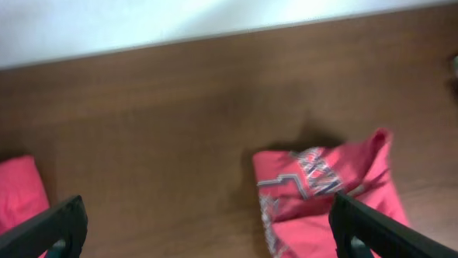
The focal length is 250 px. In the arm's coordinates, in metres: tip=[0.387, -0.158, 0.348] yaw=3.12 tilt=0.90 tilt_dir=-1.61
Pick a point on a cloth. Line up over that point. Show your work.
Cloth: at (300, 177)
Where the gripper would land: (203, 230)
Offset right in the image ≈ 0.150 m
Offset up in the image ≈ 0.076 m
Image right, in the arm's axes = (cos(yaw), sin(yaw)) = (cos(3.12), sin(3.12)) = (-1.000, 0.022)
Image up, in the arm's axes = (-sin(yaw), cos(yaw)) = (-0.022, -1.000)
Move = offset right × image right + offset up × image up = 0.150 × (-1.000, 0.022) + 0.076 × (-0.022, -1.000) = (-0.152, -0.073) m
New position = tip + move = (0.387, -0.158) + (-0.152, -0.073) = (0.235, -0.231) m
Distance to move = √((-0.152)² + (-0.073)²) = 0.169 m
Lined up before the move (within 0.02 m)? 0.169 ≥ 0.02, so no
